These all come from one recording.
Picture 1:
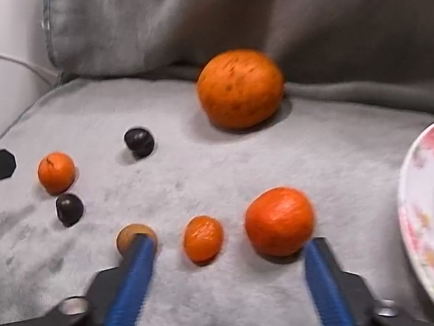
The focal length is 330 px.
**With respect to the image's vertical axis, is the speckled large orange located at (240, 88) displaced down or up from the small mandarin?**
up

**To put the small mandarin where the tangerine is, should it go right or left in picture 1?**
right

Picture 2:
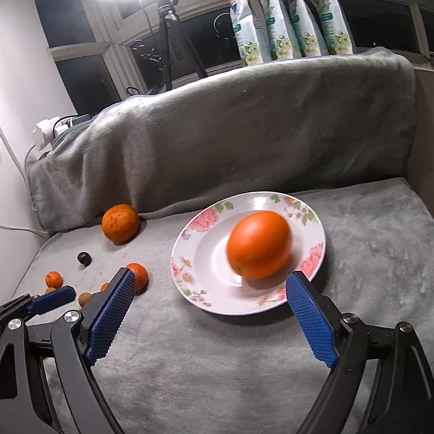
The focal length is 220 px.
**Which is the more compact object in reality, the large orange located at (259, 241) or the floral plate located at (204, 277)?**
the large orange

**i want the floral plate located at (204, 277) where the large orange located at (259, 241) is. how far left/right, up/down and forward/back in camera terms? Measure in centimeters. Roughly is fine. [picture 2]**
5 cm to the right; 5 cm up; 6 cm back

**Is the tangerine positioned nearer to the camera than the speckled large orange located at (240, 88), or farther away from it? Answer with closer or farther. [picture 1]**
closer

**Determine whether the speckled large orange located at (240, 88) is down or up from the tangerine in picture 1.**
up

